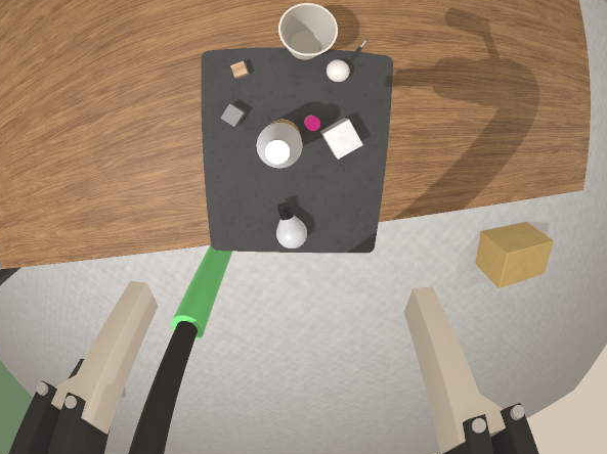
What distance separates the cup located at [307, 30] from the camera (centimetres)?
40.6
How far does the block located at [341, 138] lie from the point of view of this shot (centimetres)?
44.9
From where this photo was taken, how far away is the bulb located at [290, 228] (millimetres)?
512
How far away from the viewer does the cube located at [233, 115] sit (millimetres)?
445
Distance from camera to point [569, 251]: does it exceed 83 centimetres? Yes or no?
Yes.
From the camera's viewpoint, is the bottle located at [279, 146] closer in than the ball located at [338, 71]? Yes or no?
Yes.
